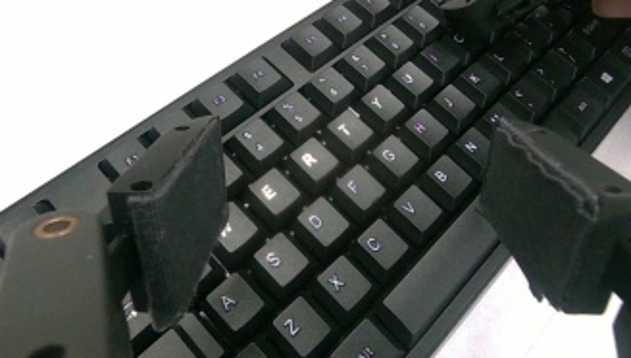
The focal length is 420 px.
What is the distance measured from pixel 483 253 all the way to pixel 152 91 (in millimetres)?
147

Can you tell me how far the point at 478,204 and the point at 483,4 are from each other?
3.22 inches

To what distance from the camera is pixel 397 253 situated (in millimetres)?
140

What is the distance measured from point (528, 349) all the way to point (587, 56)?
5.29 inches

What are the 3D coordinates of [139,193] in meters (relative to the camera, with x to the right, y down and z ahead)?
(-0.031, 0.003, 0.075)

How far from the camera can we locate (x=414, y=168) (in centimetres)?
15.6

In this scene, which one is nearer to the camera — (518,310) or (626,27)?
(518,310)

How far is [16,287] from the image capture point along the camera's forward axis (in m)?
0.061

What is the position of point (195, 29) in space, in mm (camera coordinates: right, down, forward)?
(-56, -70, 197)

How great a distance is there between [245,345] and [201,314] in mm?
17

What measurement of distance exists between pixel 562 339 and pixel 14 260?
16.6cm

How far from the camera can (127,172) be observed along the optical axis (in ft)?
0.267

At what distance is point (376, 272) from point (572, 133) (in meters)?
0.105

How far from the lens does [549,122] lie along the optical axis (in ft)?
0.563

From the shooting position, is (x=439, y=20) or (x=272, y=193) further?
(x=439, y=20)

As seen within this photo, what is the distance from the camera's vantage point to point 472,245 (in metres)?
0.144

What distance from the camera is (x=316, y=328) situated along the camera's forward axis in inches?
5.00

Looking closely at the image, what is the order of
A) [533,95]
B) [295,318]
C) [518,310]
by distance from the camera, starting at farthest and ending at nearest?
[533,95] > [518,310] > [295,318]

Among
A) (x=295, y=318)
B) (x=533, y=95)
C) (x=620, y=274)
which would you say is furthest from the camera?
(x=533, y=95)

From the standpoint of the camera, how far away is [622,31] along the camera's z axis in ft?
0.667

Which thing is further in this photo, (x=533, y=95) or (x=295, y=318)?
(x=533, y=95)

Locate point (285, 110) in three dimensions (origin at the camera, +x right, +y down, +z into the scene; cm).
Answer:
(-1.1, -2.6, 15.9)

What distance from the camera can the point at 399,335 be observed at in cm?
13.1
